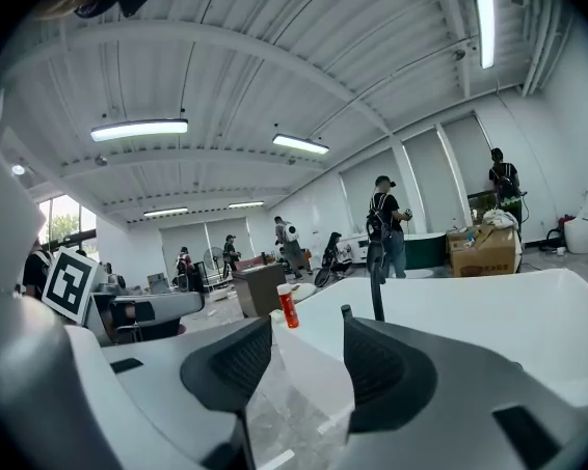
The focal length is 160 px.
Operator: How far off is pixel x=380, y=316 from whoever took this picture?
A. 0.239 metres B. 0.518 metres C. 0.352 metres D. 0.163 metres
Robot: C
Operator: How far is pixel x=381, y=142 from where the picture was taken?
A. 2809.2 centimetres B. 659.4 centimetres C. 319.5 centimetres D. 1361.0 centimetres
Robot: C
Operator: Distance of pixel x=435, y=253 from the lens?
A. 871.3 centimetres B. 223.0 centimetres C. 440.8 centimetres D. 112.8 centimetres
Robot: B
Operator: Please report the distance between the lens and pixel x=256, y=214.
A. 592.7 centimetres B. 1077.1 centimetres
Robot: A
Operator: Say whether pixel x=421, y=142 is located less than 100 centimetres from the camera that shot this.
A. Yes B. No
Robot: B
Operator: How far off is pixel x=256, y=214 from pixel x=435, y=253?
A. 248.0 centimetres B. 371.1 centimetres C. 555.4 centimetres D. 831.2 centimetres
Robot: C
